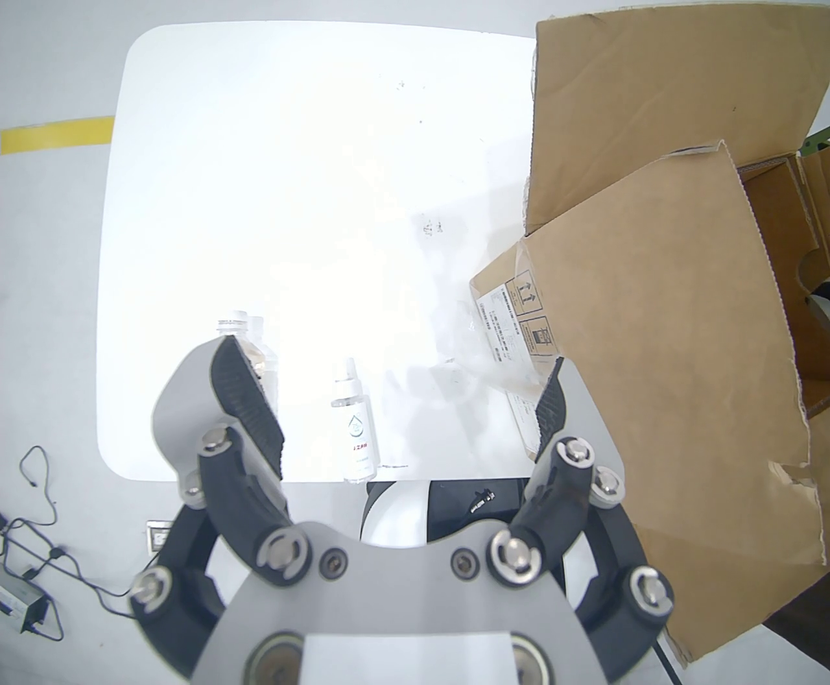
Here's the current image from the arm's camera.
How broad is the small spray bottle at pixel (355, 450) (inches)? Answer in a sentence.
The small spray bottle at pixel (355, 450) is roughly 1.6 in across.
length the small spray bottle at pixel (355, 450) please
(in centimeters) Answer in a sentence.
The real-world length of the small spray bottle at pixel (355, 450) comes to approximately 13.3 cm.
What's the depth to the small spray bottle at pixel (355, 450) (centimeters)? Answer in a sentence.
The camera sees the small spray bottle at pixel (355, 450) at a depth of 33.6 cm.
